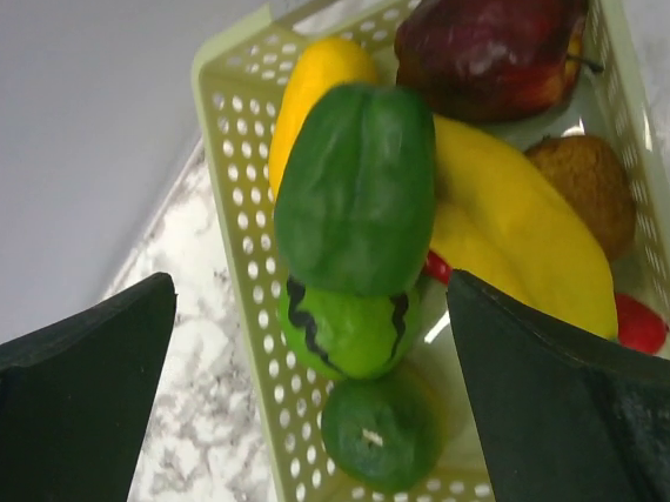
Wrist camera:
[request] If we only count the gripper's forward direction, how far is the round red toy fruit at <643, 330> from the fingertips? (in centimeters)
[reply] 0.7 centimeters.
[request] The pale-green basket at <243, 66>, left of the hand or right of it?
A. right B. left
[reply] B. left
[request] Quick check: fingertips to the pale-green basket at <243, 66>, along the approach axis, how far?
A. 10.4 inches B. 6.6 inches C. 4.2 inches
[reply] B. 6.6 inches
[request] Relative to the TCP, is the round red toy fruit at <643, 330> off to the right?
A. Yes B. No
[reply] A. Yes
